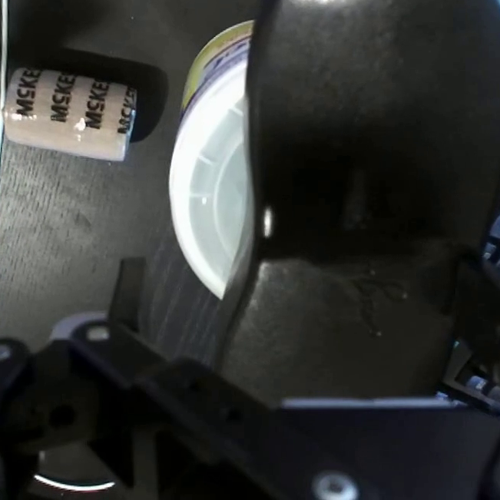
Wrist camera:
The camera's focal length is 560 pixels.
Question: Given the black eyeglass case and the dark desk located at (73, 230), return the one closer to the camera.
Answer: black eyeglass case

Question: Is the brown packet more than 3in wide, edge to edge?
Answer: No.

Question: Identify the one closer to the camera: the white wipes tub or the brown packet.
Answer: white wipes tub

